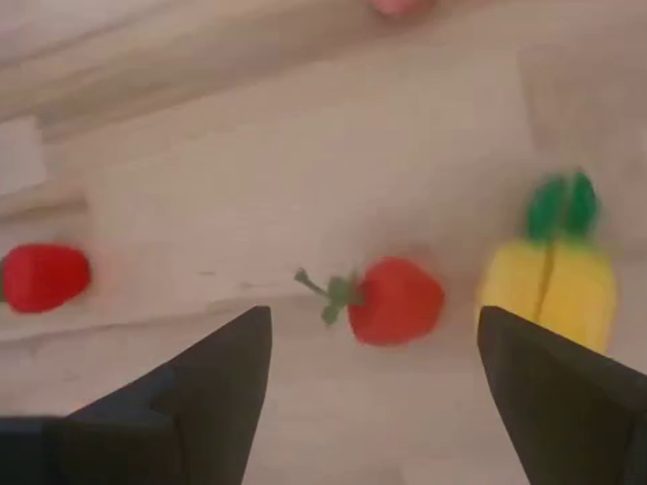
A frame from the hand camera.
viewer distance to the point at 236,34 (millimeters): 226
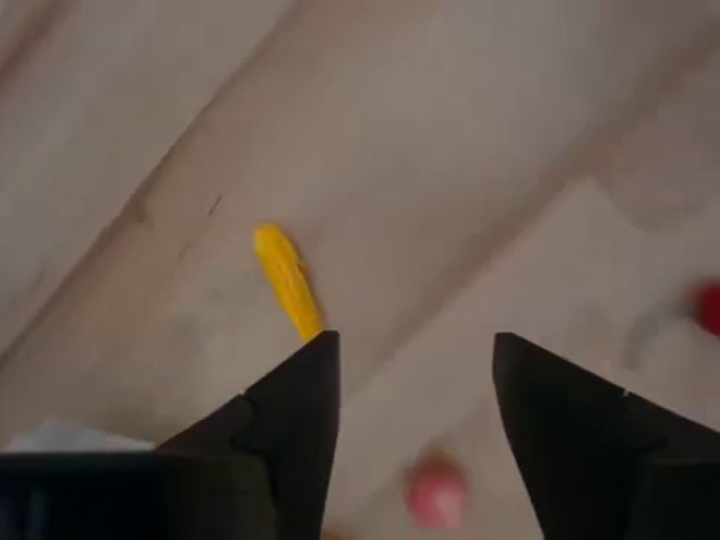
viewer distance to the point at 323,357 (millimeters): 90
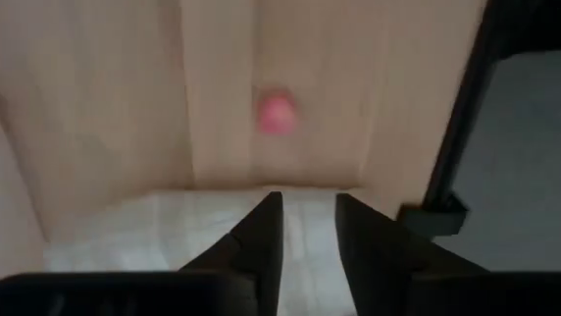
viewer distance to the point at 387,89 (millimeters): 241
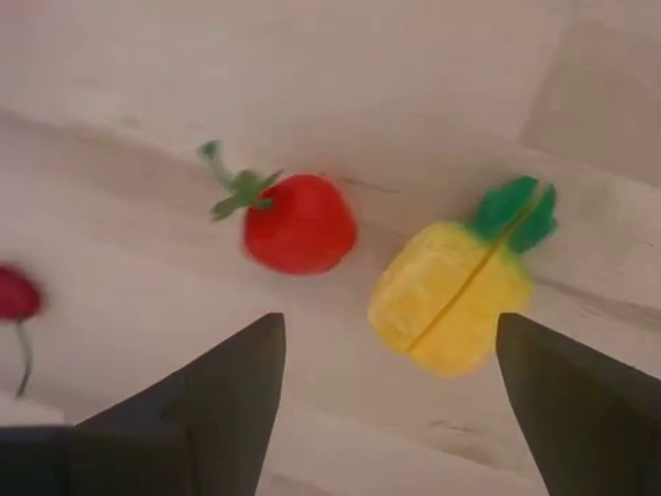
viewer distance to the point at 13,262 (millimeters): 214
